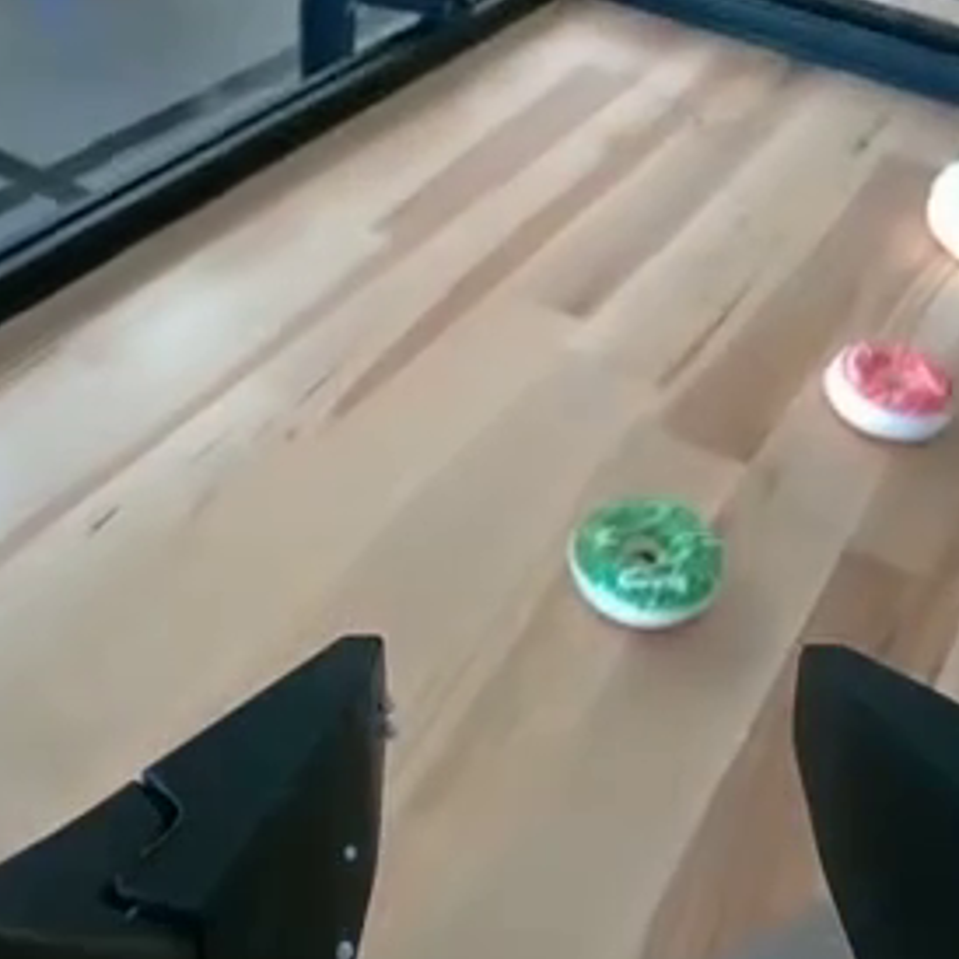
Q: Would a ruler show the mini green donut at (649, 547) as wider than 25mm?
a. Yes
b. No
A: a
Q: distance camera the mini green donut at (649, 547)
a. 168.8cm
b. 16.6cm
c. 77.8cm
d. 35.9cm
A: d
